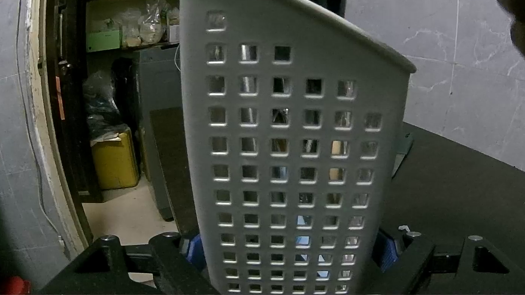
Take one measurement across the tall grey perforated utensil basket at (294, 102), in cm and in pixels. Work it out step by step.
True size ≈ 6.7 cm
Opposite edges: (185, 127), (402, 119)
Size in the image = √((402 - 185)² + (127 - 119)²) = 217 px
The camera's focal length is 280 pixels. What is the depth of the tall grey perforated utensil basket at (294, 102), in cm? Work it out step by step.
Depth = focal length × true size / size in the image = 280 × 6.7 / 217 = 8.6 cm
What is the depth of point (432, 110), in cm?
52.3
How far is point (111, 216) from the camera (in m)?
1.321
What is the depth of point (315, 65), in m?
0.077
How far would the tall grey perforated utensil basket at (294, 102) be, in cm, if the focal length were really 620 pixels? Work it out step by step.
Depth = focal length × true size / size in the image = 620 × 6.7 / 217 = 19.1 cm
